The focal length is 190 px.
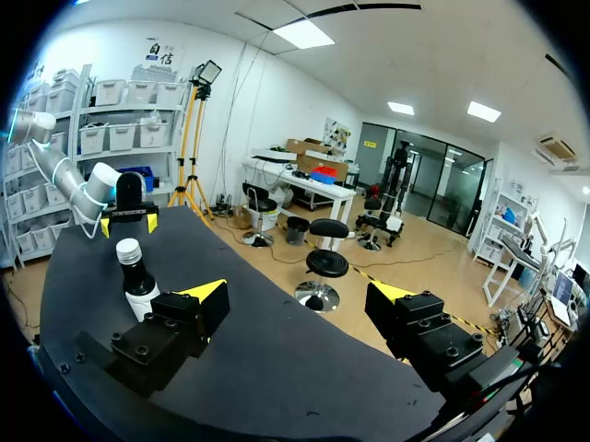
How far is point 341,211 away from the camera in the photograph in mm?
3222

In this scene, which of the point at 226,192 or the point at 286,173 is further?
the point at 226,192

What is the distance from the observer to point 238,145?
90.75 inches

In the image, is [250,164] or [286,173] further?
[250,164]

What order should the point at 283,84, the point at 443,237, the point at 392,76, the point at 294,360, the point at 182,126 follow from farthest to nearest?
the point at 443,237 → the point at 283,84 → the point at 392,76 → the point at 182,126 → the point at 294,360

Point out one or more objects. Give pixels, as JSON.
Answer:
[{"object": "bottle", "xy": [137, 283]}]

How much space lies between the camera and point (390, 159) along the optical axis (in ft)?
7.812

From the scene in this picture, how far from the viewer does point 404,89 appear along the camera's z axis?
2.118m

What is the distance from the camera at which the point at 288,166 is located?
2.159 m

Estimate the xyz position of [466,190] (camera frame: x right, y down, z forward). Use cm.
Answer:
(357.9, -70.2, 300.4)

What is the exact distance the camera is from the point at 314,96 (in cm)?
284.1

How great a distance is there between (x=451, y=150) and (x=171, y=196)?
4.996 meters

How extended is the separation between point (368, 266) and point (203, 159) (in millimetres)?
2229

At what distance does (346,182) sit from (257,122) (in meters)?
2.079

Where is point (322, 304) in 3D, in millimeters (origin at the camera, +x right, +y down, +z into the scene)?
(152, 584, 1299)

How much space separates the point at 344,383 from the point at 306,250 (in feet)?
5.755

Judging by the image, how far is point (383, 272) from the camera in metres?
1.829

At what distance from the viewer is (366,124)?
13.743 ft
